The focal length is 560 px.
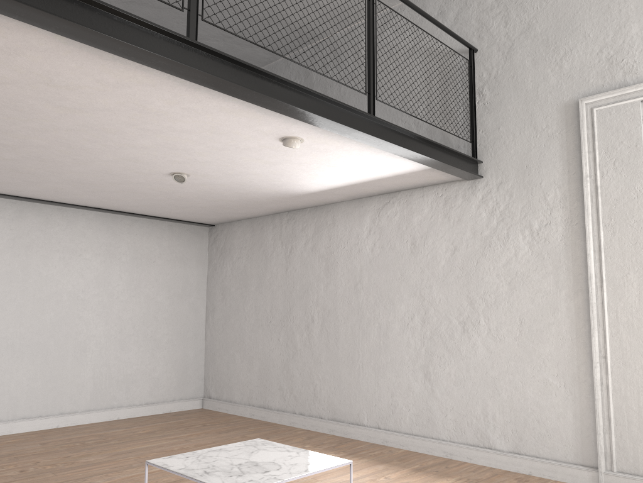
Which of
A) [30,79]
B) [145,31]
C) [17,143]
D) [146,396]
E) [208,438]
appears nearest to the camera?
[145,31]

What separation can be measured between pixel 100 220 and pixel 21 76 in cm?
393

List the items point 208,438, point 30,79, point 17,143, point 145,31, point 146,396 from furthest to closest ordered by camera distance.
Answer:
point 146,396 > point 208,438 > point 17,143 > point 30,79 > point 145,31

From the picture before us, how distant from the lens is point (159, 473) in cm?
435

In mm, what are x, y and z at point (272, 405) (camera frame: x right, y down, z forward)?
(-579, 1871, 6537)

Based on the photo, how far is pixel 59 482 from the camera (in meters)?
4.12

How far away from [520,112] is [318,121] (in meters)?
2.14

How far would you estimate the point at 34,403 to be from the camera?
19.6 ft

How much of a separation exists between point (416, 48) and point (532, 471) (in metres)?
3.99

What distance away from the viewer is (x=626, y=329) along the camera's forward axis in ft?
13.2

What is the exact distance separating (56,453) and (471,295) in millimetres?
3943

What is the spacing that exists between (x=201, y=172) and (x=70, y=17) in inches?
98.0

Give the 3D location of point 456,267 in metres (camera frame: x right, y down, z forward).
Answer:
(1.22, 0.19, 5.03)

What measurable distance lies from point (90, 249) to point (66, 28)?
4553mm

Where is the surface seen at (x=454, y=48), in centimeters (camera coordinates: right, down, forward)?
(125, -187, 526)

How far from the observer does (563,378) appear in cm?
429

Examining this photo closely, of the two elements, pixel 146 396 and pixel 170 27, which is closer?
pixel 170 27

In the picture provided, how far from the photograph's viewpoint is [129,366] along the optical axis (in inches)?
267

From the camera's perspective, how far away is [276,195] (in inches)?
226

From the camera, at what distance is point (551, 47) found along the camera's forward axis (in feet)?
15.1

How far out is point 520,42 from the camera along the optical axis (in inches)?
189

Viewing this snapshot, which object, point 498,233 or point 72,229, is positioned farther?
point 72,229

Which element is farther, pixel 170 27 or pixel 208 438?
pixel 170 27
